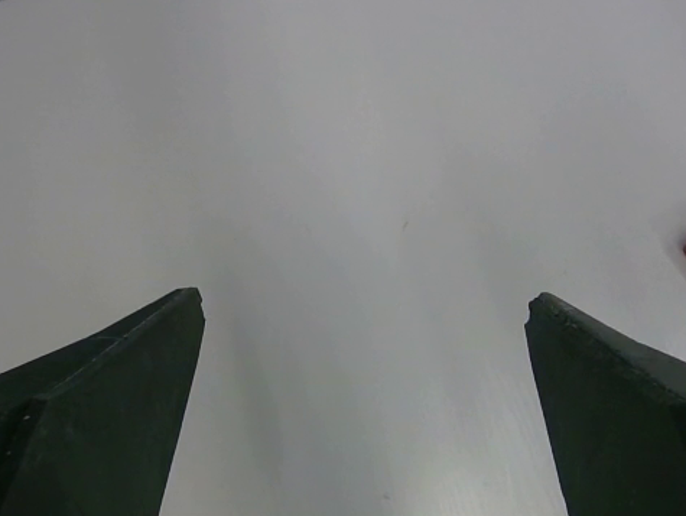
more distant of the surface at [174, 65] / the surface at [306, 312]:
The surface at [174, 65]
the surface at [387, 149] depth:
0.418 m
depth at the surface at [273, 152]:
0.427 m
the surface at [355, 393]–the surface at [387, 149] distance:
0.177 m
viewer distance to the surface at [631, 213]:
0.386 m
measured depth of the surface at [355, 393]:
0.375 m
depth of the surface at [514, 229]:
0.392 m
